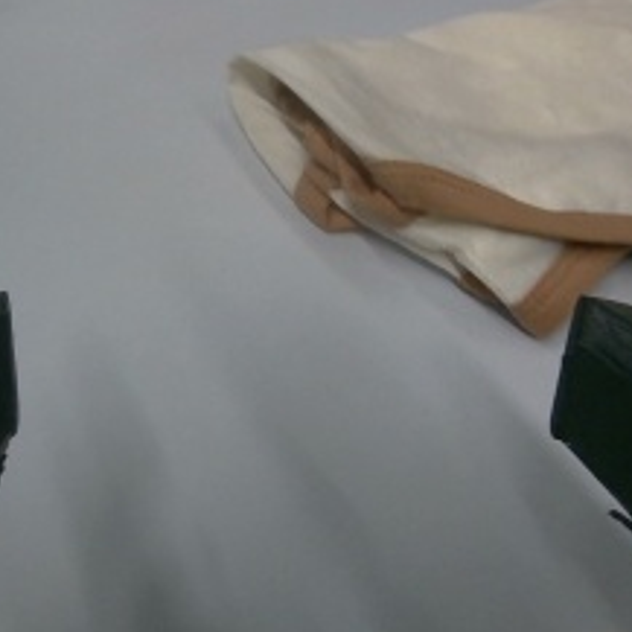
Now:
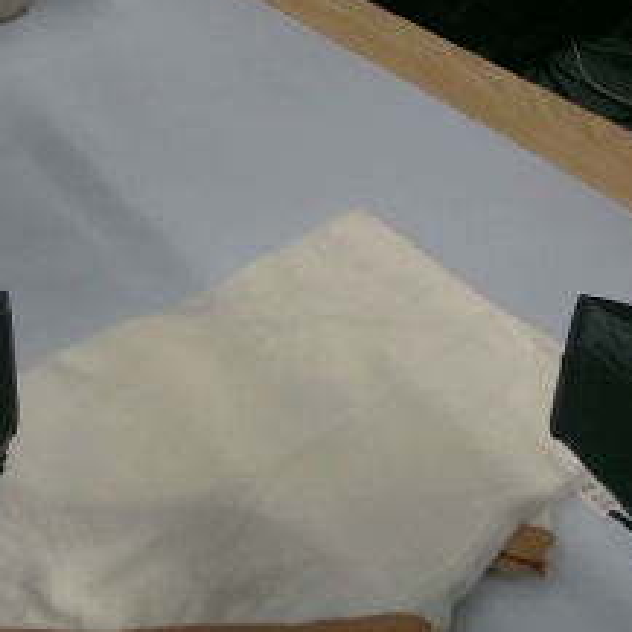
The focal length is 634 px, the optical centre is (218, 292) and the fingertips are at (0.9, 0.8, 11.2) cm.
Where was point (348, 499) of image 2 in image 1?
out of view
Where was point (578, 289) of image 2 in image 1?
out of view
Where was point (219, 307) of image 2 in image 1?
[560, 12]
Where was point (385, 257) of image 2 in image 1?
out of view
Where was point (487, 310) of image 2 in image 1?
out of view
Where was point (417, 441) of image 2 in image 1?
out of view
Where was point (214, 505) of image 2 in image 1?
[610, 141]
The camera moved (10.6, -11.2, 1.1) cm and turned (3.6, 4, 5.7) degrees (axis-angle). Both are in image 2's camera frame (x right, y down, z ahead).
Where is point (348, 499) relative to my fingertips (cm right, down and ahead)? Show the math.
Match in image 1: out of view, so can't triangulate
Depth by eye ≈ 19.7 cm
Right of the camera = (x - centre x) * depth / focal length = (348 - 218) * 19.7 / 634 = 4.0 cm
Down from the camera = (y - centre y) * depth / focal length = (499 - 292) * 19.7 / 634 = 6.4 cm
From the fingertips = (right, down, depth) - fingertips = (4.0, 6.4, 19.7) - (0.9, 0.8, 11.2) = (3.1, 5.6, 8.5) cm
Is that point where the fingertips would close? no
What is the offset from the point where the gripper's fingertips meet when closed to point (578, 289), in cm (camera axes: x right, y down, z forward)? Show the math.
Match in image 1: out of view, so can't triangulate
Depth by eye ≈ 27.0 cm
Right of the camera = (x - centre x) * depth / focal length = (578 - 218) * 27.0 / 634 = 15.3 cm
Down from the camera = (y - centre y) * depth / focal length = (289 - 292) * 27.0 / 634 = -0.1 cm
From the fingertips = (right, down, depth) - fingertips = (15.3, -0.1, 27.0) - (0.9, 0.8, 11.2) = (14.4, -0.9, 15.8) cm
Is that point where the fingertips would close? no
